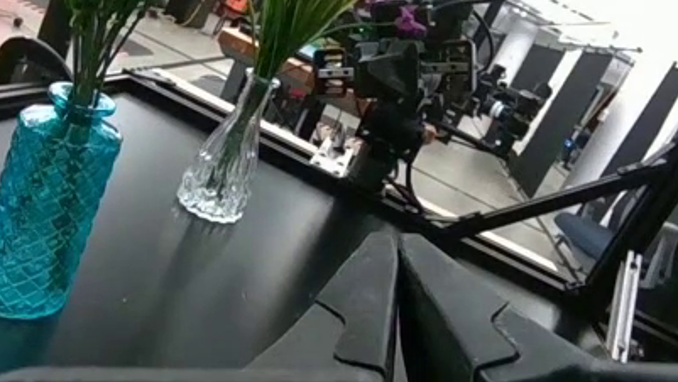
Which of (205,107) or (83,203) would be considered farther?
(205,107)

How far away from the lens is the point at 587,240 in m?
3.033

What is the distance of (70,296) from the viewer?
356 mm

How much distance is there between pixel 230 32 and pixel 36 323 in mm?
1541

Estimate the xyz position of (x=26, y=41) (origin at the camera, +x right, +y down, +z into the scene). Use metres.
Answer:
(-0.354, -0.170, 0.616)

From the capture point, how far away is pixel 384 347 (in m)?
0.065

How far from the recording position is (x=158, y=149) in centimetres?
62.0

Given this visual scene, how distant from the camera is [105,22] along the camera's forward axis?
0.278 m

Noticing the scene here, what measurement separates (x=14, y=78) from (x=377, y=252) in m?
0.669

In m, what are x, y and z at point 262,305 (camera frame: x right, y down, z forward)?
(-0.060, 0.090, 0.441)

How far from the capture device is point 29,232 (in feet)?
1.006

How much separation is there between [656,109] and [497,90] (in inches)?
113.73

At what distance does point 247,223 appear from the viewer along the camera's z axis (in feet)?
1.817

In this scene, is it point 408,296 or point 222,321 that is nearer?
point 408,296

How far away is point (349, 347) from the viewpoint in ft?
0.209

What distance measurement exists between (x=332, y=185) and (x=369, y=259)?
0.663 metres

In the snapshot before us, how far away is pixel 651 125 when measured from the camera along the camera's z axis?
3.840 meters

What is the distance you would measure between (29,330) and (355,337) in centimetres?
31.6

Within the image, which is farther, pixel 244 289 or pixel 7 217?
pixel 244 289

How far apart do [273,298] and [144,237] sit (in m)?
0.117

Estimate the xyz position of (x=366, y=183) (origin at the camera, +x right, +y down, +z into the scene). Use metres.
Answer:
(0.037, -0.011, 0.755)

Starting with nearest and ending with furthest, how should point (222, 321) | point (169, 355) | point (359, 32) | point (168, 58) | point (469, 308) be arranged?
point (469, 308)
point (169, 355)
point (222, 321)
point (359, 32)
point (168, 58)

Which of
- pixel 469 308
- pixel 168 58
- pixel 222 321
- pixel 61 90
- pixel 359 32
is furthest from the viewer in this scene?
pixel 168 58
